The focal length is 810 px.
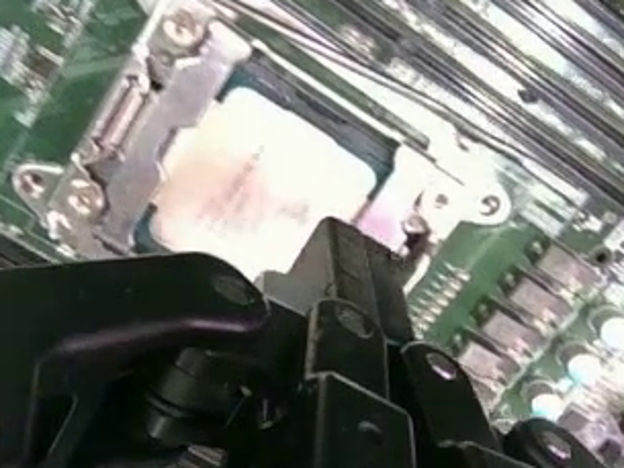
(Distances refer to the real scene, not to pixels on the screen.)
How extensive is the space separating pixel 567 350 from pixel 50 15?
0.495ft

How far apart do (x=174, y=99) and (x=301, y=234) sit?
0.042m

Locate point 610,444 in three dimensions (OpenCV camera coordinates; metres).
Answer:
(0.084, 0.059, 0.225)

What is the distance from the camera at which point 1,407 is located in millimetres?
75

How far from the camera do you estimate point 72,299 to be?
0.314 feet

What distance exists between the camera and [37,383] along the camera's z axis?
0.081m

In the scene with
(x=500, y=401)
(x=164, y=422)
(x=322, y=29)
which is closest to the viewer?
(x=164, y=422)

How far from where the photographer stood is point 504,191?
199 millimetres

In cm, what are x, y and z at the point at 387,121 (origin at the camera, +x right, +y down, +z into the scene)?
(1.7, -2.5, 19.0)

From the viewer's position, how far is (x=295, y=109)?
0.186 meters

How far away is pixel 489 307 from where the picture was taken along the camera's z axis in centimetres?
20.8

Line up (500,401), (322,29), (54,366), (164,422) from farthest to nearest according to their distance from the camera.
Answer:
(500,401) > (322,29) > (164,422) > (54,366)

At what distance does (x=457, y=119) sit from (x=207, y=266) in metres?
0.092

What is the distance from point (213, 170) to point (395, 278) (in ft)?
0.179

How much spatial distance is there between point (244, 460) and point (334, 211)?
91 millimetres

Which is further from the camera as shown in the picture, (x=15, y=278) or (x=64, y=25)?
(x=64, y=25)

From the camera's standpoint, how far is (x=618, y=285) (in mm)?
208

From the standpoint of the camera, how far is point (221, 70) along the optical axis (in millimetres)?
181

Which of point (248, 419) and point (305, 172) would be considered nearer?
point (248, 419)

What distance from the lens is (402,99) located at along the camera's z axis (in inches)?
7.44

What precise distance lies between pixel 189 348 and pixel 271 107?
0.287 ft

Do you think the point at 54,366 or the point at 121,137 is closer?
the point at 54,366

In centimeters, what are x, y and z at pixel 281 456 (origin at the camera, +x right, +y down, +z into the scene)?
(-0.4, 2.7, 9.6)
